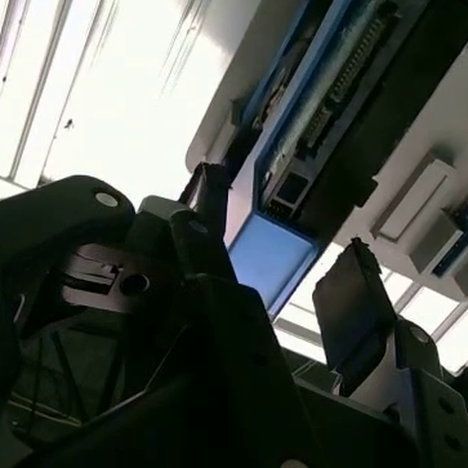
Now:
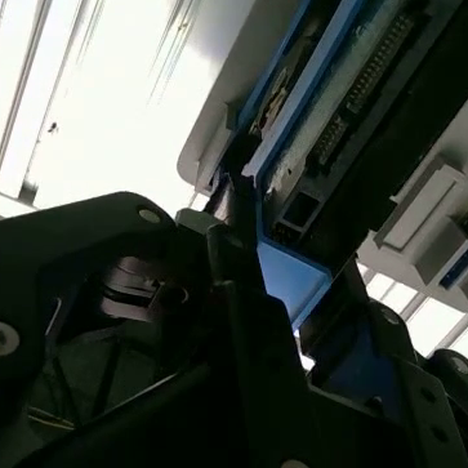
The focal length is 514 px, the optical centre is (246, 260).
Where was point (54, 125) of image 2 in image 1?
[70, 122]
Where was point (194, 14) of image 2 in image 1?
[201, 18]
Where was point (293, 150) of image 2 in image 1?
[288, 138]
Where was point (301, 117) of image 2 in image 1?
[297, 110]
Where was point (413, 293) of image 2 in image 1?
[408, 282]
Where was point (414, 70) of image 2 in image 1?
[392, 66]
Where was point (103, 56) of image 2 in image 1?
[117, 57]
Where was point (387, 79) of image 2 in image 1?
[369, 74]
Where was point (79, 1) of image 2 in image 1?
[95, 6]
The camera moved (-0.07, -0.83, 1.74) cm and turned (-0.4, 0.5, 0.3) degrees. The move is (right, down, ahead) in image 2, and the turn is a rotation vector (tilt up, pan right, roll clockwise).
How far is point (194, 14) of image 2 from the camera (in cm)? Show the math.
Match in image 1: (201, 18)
Lens distortion: small
Corrected for the turn = (201, 18) rotated by (0.4, -0.5, -0.3) degrees = (195, 14)
Parallax in x = 195 - 194 = 1 px, too small to triangulate
Depth by eye ≈ 23.8 cm
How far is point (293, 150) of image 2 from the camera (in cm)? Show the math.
Match in image 1: (288, 138)
Lens distortion: small
Corrected for the turn = (288, 138) rotated by (0.4, -0.5, -0.3) degrees = (283, 134)
Parallax in y = 134 - 150 = -16 px
Pixels from centre = 134 - 260 = -126 px
Depth = (focal length * move down - pixels from centre * move ahead) / parallax = (514 * (-0.83) - (-126) * 1.74) / (-16) = (-426.62 - (-219.24)) / (-16) = -207.38 / (-16) = 13.0 cm
